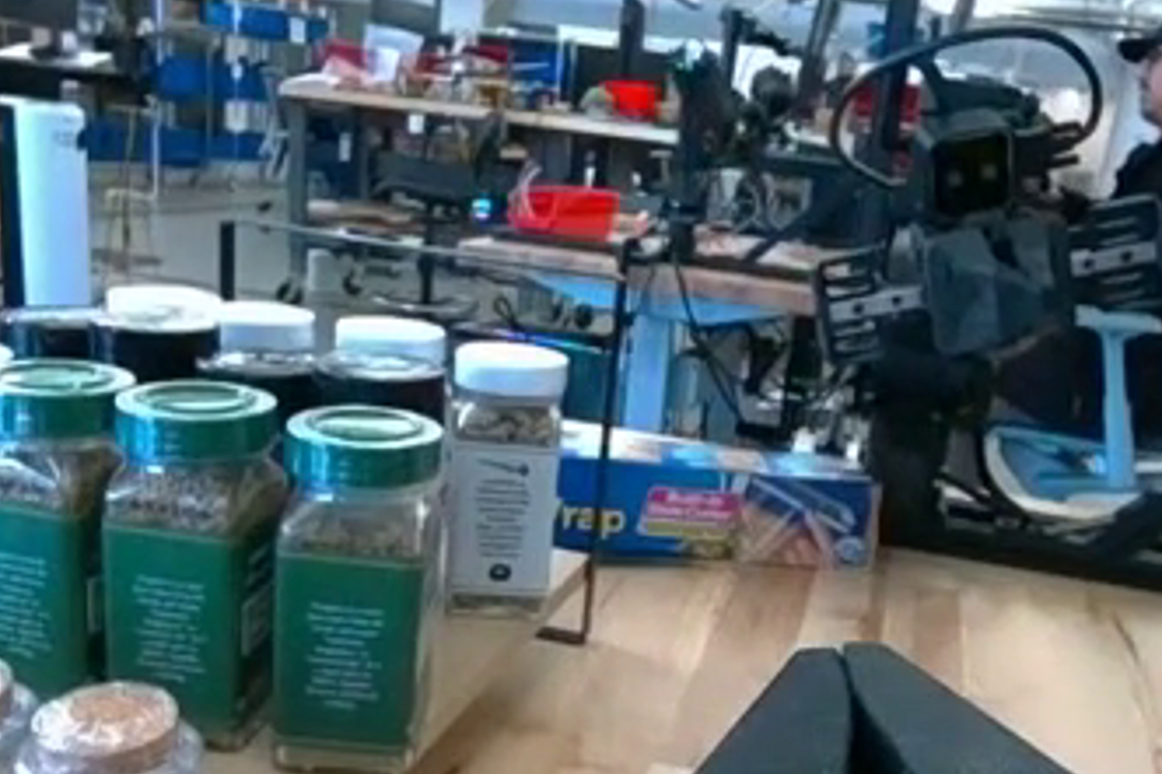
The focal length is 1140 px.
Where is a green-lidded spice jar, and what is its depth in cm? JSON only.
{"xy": [362, 527], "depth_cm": 32.5}
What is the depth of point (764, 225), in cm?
239.5
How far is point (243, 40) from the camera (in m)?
3.922
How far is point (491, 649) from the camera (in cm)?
45.3
